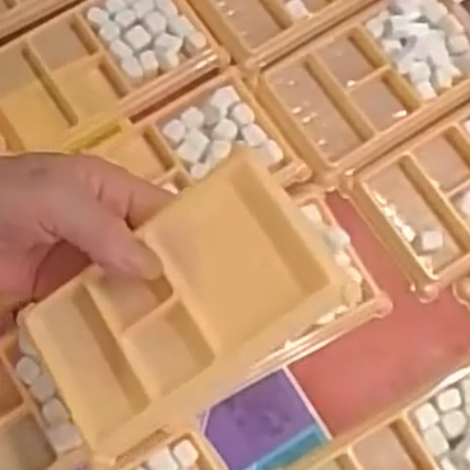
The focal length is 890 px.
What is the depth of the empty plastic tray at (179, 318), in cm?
38.8
